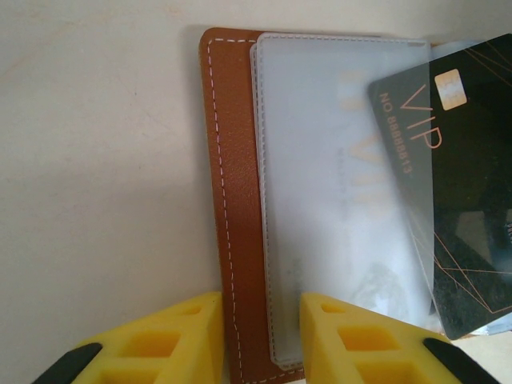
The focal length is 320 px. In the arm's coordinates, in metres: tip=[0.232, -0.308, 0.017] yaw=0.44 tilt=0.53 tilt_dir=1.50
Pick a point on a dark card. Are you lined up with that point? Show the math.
Dark card: pixel (443, 111)
Going straight down, the gripper lands at: (261, 308)
Gap right in the picture ≈ 0.055 m
Gap up in the picture ≈ 0.058 m
Picture right, in the arm's axes = (cos(yaw), sin(yaw)) = (cos(0.44), sin(0.44)) = (0.905, 0.426)
Picture up, in the arm's axes = (-sin(yaw), cos(yaw)) = (-0.426, 0.905)
Move = gap right × picture right + gap up × picture up = 0.055 × (0.905, 0.426) + 0.058 × (-0.426, 0.905) = (0.025, 0.076) m
Goal = tip + move = (0.232, -0.308) + (0.025, 0.076) = (0.257, -0.232) m
Distance to move = √(0.025² + 0.076²) = 0.080 m
Lined up (within 0.02 m)? 0.080 ≥ 0.02, so no
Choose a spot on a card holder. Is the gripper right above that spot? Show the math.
Card holder: pixel (337, 238)
Going straight down, the gripper lands at: (261, 308)
Gap right in the picture ≈ 0.023 m
Gap up in the picture ≈ 0.020 m
Picture right, in the arm's axes = (cos(yaw), sin(yaw)) = (cos(0.44), sin(0.44)) = (0.905, 0.426)
Picture up, in the arm's axes = (-sin(yaw), cos(yaw)) = (-0.426, 0.905)
Move = gap right × picture right + gap up × picture up = 0.023 × (0.905, 0.426) + 0.020 × (-0.426, 0.905) = (0.012, 0.028) m
Goal = tip + move = (0.232, -0.308) + (0.012, 0.028) = (0.244, -0.280) m
Distance to move = √(0.012² + 0.028²) = 0.030 m
Lined up (within 0.02 m)? 0.030 ≥ 0.02, so no
